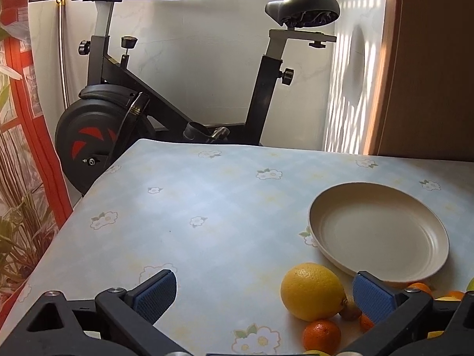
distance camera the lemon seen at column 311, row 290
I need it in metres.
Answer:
0.248
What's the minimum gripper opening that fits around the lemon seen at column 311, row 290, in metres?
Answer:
0.056
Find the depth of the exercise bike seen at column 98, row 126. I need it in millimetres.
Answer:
901
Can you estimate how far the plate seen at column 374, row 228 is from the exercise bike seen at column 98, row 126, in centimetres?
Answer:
96.5
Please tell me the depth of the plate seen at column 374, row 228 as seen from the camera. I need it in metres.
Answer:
0.386
